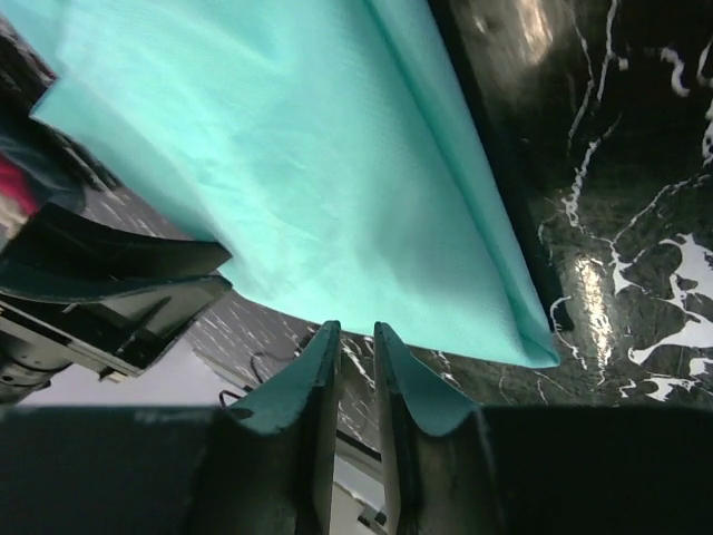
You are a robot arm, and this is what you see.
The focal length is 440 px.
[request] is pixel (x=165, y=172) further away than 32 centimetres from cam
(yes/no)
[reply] no
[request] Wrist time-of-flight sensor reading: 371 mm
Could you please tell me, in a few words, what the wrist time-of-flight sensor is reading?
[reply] It reads 371 mm
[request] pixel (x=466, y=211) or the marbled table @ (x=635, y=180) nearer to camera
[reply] marbled table @ (x=635, y=180)
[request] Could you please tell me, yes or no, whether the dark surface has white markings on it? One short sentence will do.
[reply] Yes, the dark surface has white markings.
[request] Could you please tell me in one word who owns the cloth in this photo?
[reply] Unknown
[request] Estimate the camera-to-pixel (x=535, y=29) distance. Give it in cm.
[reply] 9.1
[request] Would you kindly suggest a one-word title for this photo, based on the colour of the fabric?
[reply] Turquoise
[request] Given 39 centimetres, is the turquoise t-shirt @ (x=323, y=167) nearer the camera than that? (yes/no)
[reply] yes
